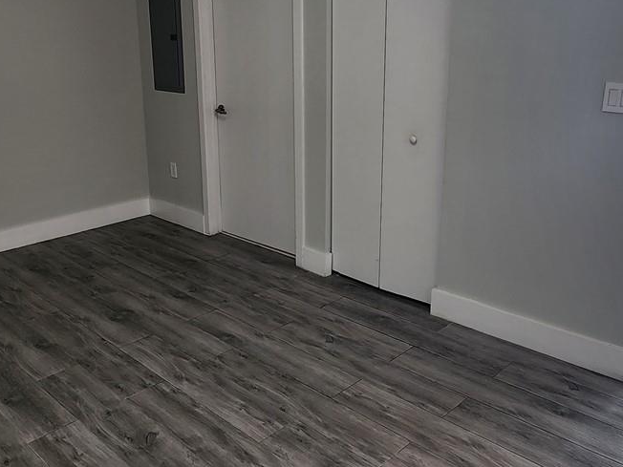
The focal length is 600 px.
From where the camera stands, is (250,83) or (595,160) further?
(250,83)

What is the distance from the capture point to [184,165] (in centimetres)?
470

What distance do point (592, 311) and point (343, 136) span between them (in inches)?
63.9

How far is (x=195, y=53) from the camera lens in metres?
4.25

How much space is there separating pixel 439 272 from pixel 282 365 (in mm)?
1015

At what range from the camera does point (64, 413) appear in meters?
2.53

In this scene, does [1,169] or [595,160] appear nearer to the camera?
[595,160]

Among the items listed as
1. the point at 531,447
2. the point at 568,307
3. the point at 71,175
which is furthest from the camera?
the point at 71,175

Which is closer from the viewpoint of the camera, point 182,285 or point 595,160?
point 595,160

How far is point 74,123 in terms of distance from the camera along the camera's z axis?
4.43 metres

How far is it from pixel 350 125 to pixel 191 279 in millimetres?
1385

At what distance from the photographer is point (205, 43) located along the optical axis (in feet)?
13.8

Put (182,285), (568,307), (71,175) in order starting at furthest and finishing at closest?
(71,175)
(182,285)
(568,307)

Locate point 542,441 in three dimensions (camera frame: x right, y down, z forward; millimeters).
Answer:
(869, 779, 2433)

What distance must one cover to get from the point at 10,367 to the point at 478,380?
85.1 inches

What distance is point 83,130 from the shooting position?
450cm

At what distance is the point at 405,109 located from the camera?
326cm

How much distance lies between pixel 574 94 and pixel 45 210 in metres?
3.64

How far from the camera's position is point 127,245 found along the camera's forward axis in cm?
436

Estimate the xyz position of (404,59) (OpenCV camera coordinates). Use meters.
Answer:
(0.48, -0.94, 3.18)

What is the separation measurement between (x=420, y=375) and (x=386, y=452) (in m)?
0.55

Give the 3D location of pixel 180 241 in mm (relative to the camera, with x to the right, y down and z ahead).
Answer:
(-1007, 34, 4500)

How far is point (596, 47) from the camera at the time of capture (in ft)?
8.26
